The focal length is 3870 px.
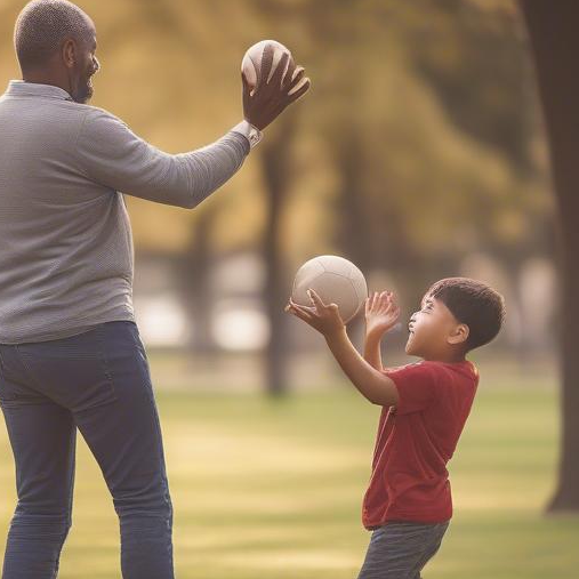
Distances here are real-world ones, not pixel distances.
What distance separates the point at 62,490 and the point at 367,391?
1569mm

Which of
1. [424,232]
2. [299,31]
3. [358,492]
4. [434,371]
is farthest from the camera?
[424,232]

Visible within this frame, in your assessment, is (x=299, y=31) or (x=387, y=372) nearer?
(x=387, y=372)

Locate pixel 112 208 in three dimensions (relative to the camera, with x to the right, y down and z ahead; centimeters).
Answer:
(-59, -27, 1290)

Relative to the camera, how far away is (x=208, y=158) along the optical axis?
1259cm

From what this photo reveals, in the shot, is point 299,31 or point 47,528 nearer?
point 47,528

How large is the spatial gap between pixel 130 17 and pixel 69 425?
4265 centimetres

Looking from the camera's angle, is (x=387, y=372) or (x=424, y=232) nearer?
(x=387, y=372)

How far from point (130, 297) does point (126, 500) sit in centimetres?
80

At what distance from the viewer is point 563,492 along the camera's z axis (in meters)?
27.2

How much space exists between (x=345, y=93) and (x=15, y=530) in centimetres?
4374

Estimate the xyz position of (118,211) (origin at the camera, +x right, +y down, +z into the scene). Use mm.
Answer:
(-574, -260, 12971)

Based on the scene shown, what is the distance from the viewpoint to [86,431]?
12772 mm

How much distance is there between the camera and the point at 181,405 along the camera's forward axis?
185ft

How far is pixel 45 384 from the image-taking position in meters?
12.7

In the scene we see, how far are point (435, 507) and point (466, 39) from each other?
5628cm

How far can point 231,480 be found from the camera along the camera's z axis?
107ft

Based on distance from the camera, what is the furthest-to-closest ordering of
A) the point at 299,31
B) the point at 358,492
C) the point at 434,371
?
1. the point at 299,31
2. the point at 358,492
3. the point at 434,371

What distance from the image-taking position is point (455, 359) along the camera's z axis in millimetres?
12638

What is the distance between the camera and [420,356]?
41.4 ft

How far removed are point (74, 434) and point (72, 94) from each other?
1.17 m

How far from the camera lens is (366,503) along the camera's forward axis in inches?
499

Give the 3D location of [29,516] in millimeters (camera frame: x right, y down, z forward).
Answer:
(-881, 769, 13076)
